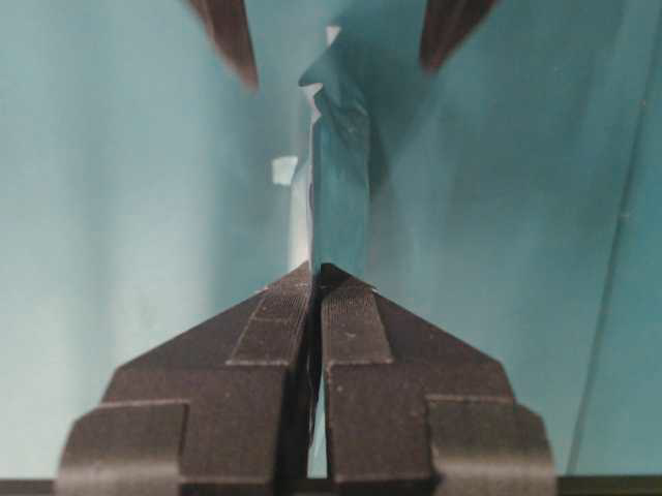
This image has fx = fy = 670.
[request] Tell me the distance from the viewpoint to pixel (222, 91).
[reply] 28.5 centimeters.
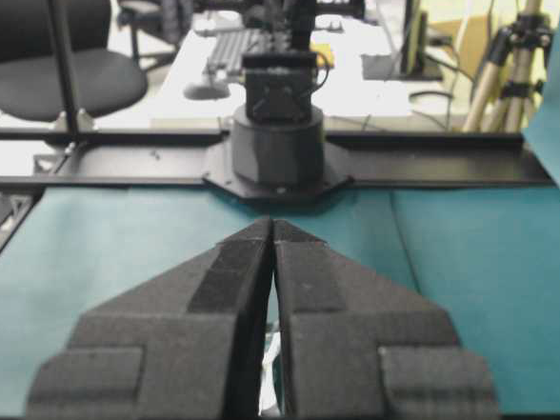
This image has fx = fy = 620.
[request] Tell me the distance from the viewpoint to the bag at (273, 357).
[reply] 53.3 centimeters.
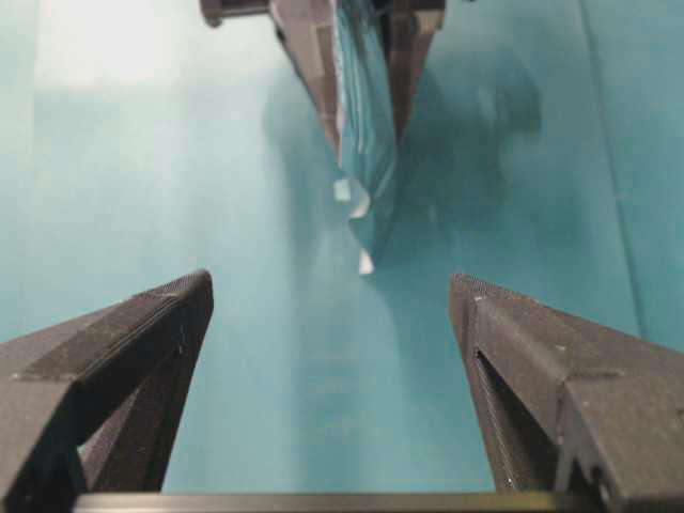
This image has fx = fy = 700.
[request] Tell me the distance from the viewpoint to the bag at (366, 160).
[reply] 28.7 centimeters.
